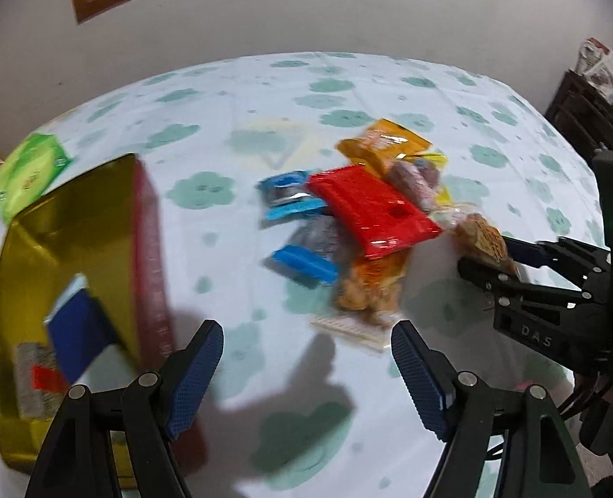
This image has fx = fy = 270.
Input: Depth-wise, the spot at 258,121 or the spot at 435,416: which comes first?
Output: spot at 435,416
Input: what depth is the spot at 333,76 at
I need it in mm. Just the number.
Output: 370
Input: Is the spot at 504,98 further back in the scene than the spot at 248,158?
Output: yes
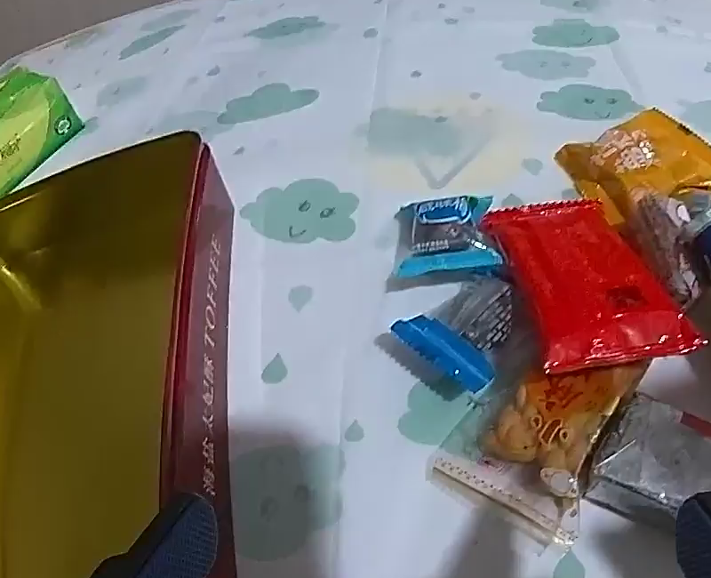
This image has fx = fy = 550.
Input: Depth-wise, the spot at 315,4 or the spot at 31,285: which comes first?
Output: spot at 31,285
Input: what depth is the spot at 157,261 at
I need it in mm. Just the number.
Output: 282
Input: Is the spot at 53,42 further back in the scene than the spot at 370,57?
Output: yes
